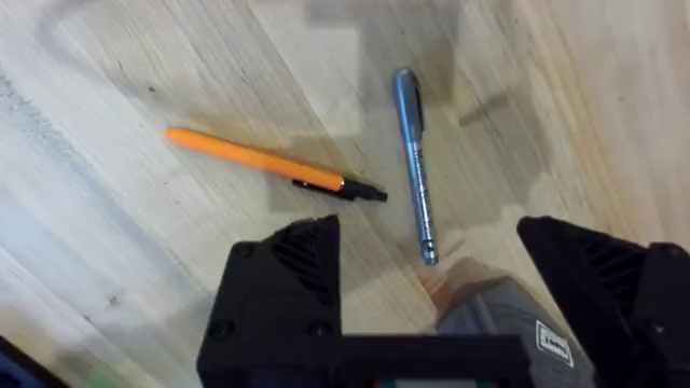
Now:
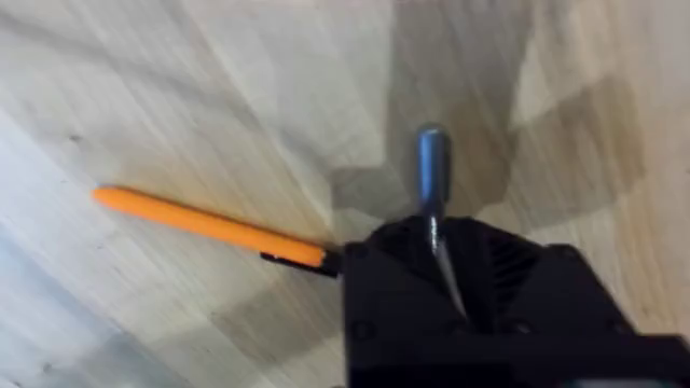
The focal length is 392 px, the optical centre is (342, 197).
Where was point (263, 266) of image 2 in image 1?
[293, 195]
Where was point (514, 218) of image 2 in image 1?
[490, 143]
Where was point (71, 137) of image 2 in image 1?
[149, 88]
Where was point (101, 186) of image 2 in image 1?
[170, 128]
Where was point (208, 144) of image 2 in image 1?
[251, 90]
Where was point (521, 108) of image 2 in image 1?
[484, 50]
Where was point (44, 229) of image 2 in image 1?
[123, 168]
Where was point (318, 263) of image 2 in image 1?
[338, 188]
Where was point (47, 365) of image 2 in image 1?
[113, 298]
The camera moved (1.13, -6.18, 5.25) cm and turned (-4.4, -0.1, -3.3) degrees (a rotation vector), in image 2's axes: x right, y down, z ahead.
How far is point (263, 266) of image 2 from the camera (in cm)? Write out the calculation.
In image 1: (293, 195)
Lens distortion: small
With the camera's turn undone = (293, 195) rotated by (4.4, 0.1, 3.3) degrees = (295, 162)
Disparity in y = 162 - 266 = -104 px
Pixels from centre = 162 - 197 = -35 px
Depth = (focal length * move down - pixels from centre * move ahead) / disparity = (392 * (-6.18) - (-35) * 5.25) / (-104) = (-2422.56 - (-183.75)) / (-104) = -2238.81 / (-104) = 21.5 cm
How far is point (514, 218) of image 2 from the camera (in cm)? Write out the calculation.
In image 1: (490, 143)
Lens distortion: small
With the camera's turn undone = (490, 143) rotated by (4.4, 0.1, 3.3) degrees = (496, 121)
Disparity in y = 121 - 218 = -97 px
Pixels from centre = 121 - 197 = -76 px
Depth = (focal length * move down - pixels from centre * move ahead) / disparity = (392 * (-6.18) - (-76) * 5.25) / (-97) = (-2422.56 - (-399)) / (-97) = -2023.56 / (-97) = 20.9 cm
